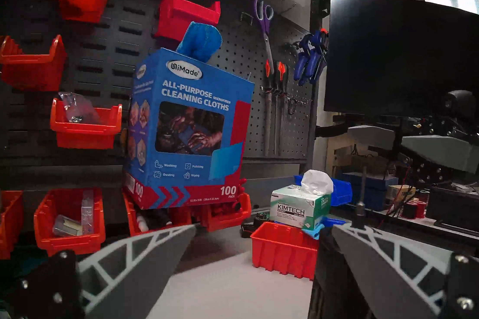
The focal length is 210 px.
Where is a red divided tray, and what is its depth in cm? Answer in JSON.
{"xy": [282, 249], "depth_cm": 42.1}
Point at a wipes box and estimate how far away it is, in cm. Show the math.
Position in the image: (189, 114)
Edge pixels: (176, 206), (197, 60)
Size in the image = √((197 − 176)² + (206 − 60)²) = 148 px
Actual size ≈ 23.3 cm
Distance = focal length × actual size / size in the image = 210 × 23.3 / 148 = 33.1 cm
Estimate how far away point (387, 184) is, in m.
0.893
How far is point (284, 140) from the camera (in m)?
0.758
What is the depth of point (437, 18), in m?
0.469
